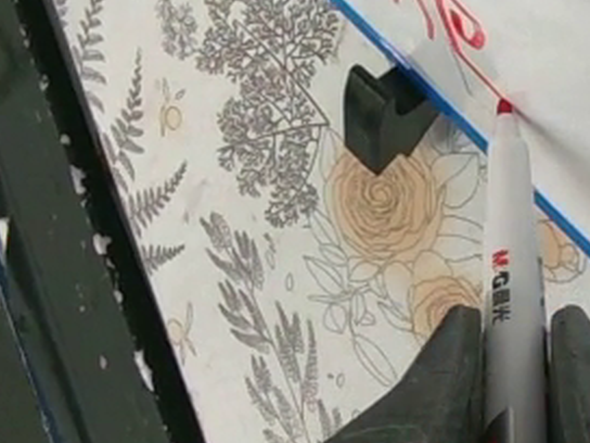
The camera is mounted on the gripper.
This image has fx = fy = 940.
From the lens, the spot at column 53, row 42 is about 38 cm away.
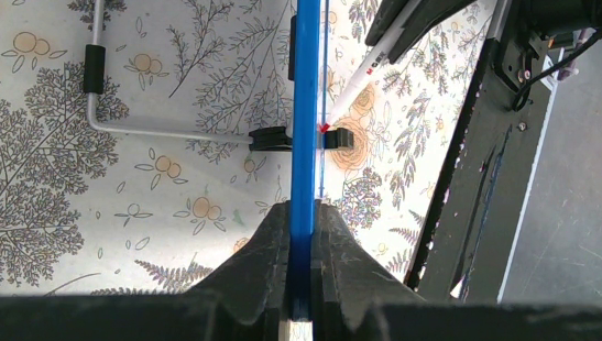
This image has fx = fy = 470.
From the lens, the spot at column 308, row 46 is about 11 cm away.
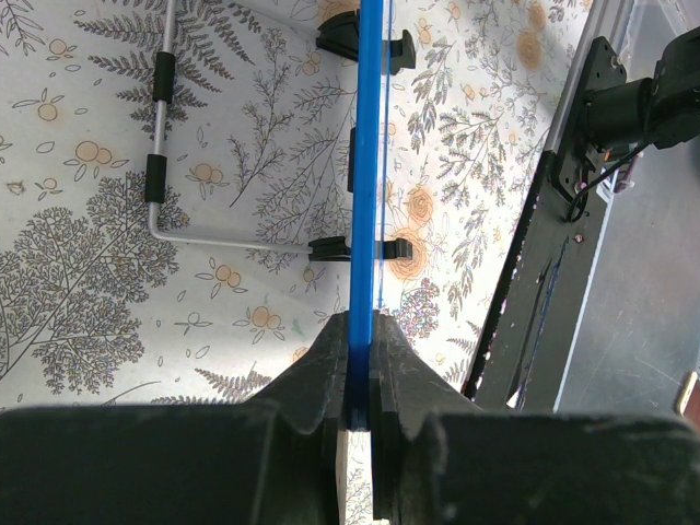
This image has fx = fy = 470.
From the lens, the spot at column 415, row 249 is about 37 cm away.
